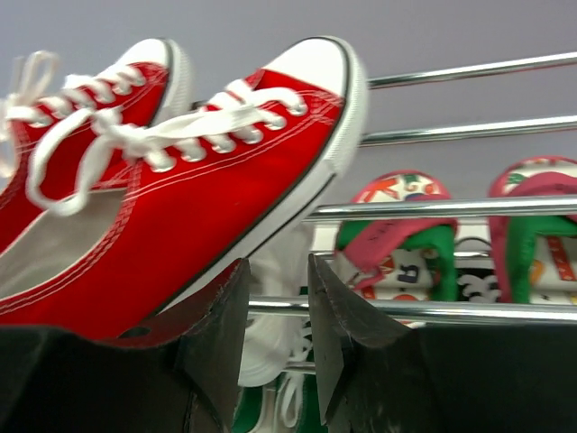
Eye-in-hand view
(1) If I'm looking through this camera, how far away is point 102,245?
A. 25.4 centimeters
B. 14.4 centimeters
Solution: B
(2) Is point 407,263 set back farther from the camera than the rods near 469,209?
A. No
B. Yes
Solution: B
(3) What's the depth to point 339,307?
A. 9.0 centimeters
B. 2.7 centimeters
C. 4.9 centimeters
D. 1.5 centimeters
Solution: A
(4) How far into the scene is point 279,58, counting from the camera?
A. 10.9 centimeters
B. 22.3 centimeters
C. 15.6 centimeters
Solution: B
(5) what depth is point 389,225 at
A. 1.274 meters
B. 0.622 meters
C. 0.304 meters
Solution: C
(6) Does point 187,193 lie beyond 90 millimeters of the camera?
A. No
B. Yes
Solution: B
